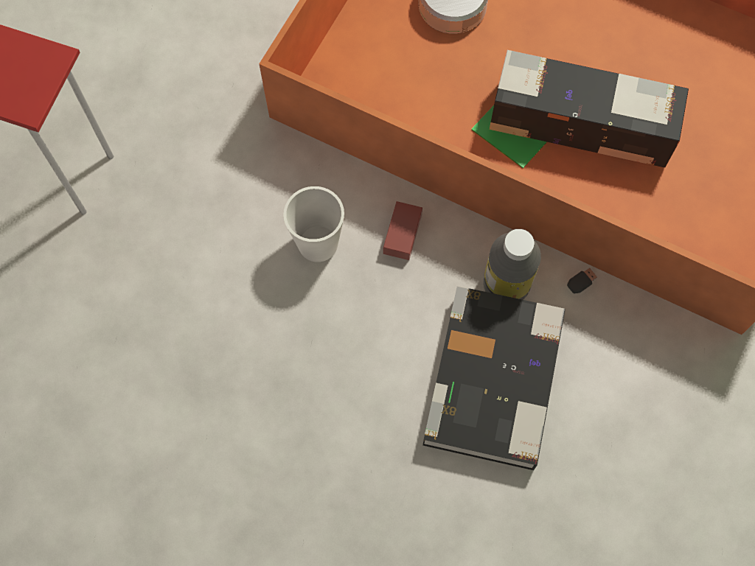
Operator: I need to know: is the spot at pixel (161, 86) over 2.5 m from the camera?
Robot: Nope.
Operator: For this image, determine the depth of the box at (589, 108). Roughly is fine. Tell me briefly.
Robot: About 1.2 m.
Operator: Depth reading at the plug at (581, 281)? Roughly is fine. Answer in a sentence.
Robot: The plug at (581, 281) sits about 1.2 m away.
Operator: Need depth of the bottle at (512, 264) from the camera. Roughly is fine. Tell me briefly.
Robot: Roughly 1.1 m.
